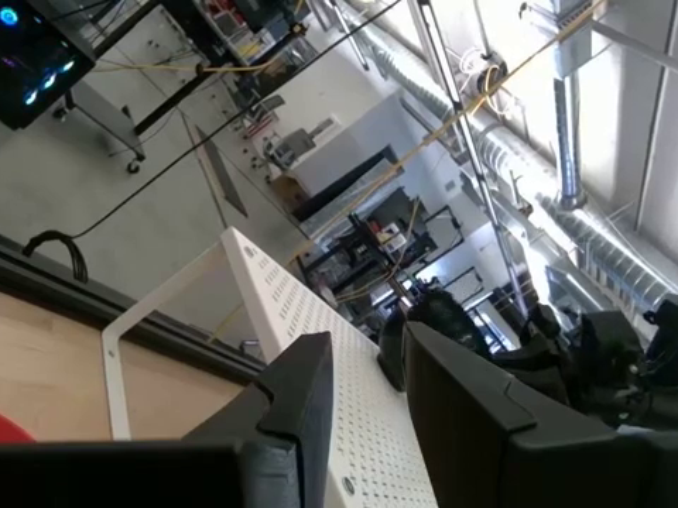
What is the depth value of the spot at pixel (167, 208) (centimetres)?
276.6 cm
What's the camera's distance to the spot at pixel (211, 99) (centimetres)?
350.0 cm
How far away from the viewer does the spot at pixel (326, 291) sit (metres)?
3.372 m
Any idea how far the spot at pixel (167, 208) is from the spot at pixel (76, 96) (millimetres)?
770 mm
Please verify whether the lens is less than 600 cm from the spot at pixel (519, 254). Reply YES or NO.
YES
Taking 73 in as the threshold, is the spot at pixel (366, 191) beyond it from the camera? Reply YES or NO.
YES
